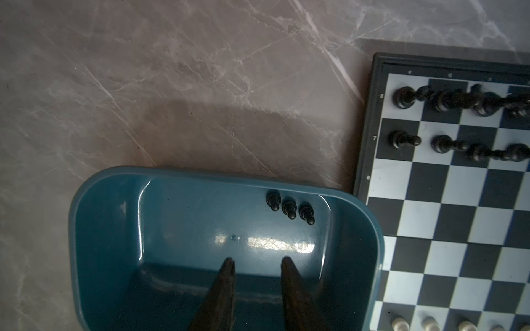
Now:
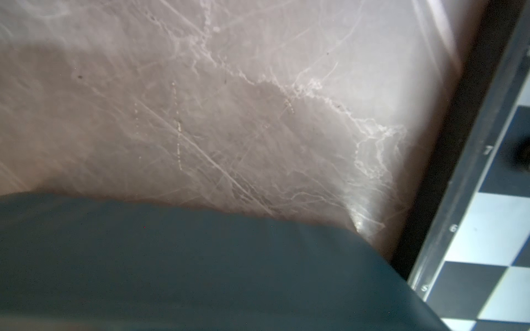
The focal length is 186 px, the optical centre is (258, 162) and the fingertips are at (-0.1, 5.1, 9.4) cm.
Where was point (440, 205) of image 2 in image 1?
[358, 165]
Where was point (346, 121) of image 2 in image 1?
[313, 129]
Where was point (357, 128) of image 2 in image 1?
[319, 132]
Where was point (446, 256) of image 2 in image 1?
[368, 194]
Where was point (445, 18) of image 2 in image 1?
[351, 82]
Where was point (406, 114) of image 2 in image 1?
[342, 124]
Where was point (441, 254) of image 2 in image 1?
[365, 192]
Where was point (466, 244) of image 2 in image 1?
[377, 187]
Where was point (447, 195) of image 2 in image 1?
[360, 159]
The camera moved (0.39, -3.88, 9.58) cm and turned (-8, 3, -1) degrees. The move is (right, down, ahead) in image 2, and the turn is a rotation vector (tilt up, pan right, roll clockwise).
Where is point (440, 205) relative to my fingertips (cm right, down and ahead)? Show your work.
Match in image 1: (358, 165)
Lens distortion: small
Without the rotation = (358, 165) rotated by (8, -3, 1) degrees = (347, 141)
Parallax in x = 347 - 440 = -93 px
Pixels from centre = 347 - 258 = 89 px
Depth = (focal length * move right - pixels from centre * move ahead) / parallax = (186 * 0.39 - 89 * 9.58) / (-93) = (72.54 - 852.62) / (-93) = -780.08 / (-93) = 8.4 cm
Right of the camera = (x - centre x) * depth / focal length = (440 - 258) * 8.4 / 186 = 8.2 cm
Down from the camera = (y - centre y) * depth / focal length = (205 - 162) * 8.4 / 186 = 1.9 cm
From the fingertips = (right, down, depth) - fingertips = (8.2, 1.9, 8.4) - (-0.1, 5.1, 9.4) = (8.3, -3.2, -1.0) cm
If I closed now, would that point be between the fingertips? no
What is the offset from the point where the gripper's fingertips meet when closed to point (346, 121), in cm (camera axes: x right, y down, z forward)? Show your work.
Match in image 1: (313, 129)
Lens distortion: small
Without the rotation = (313, 129) rotated by (8, -3, 1) degrees = (305, 103)
Parallax in x = 305 - 346 = -41 px
Pixels from centre = 305 - 258 = 47 px
Depth = (focal length * move right - pixels from centre * move ahead) / parallax = (186 * 0.39 - 47 * 9.58) / (-41) = (72.54 - 450.26) / (-41) = -377.72 / (-41) = 9.2 cm
Right of the camera = (x - centre x) * depth / focal length = (346 - 258) * 9.2 / 186 = 4.4 cm
Down from the camera = (y - centre y) * depth / focal length = (121 - 162) * 9.2 / 186 = -2.0 cm
From the fingertips = (right, down, depth) - fingertips = (4.4, -2.0, 9.2) - (-0.1, 5.1, 9.4) = (4.5, -7.1, -0.2) cm
If I closed now, would that point be between the fingertips? no
